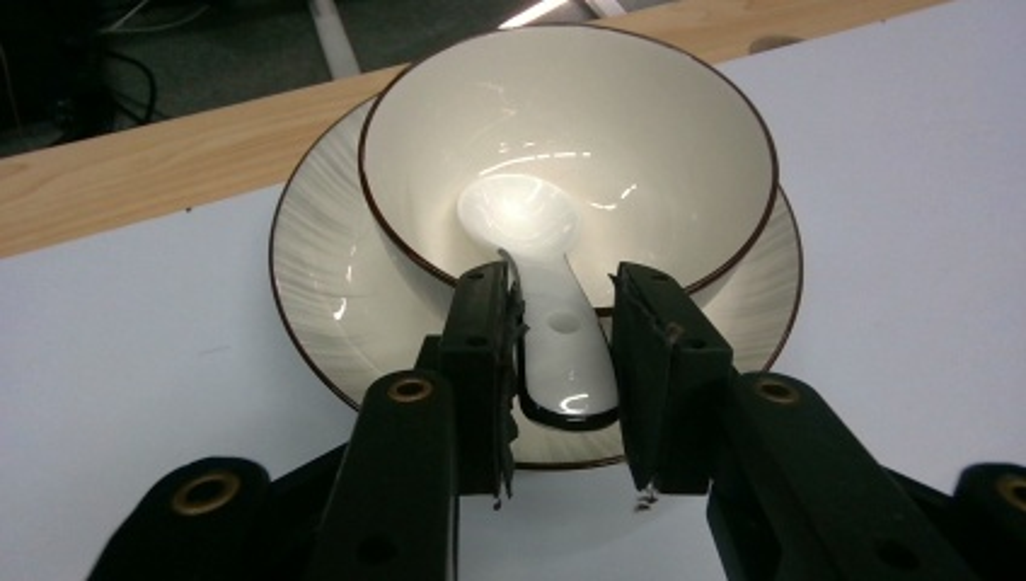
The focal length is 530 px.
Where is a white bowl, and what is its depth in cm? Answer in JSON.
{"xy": [581, 107], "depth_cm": 18.5}
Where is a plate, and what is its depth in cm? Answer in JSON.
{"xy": [361, 303], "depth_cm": 18.5}
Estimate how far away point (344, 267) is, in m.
0.189
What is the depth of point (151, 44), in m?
1.393
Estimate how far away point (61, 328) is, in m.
0.192
